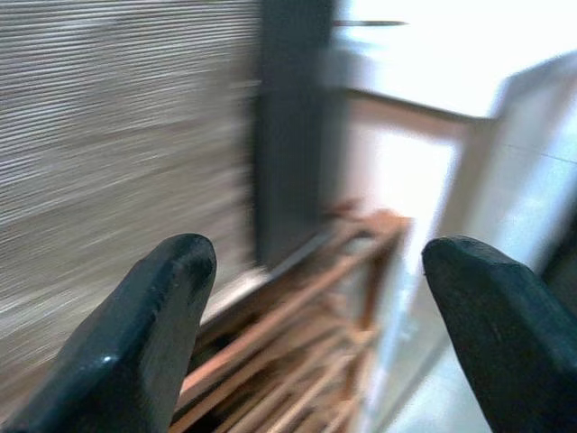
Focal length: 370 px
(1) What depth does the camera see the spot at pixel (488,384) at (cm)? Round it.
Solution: Roughly 7 cm
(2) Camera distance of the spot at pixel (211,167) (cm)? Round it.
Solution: Roughly 21 cm
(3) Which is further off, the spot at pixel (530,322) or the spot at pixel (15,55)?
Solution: The spot at pixel (15,55)
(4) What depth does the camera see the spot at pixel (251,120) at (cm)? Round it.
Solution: Roughly 22 cm
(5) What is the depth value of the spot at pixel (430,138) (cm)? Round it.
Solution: Roughly 38 cm
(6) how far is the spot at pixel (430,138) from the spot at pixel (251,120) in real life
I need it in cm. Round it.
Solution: Roughly 23 cm
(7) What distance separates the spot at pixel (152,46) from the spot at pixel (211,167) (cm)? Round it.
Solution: Roughly 7 cm
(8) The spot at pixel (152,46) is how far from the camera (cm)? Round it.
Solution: Roughly 16 cm
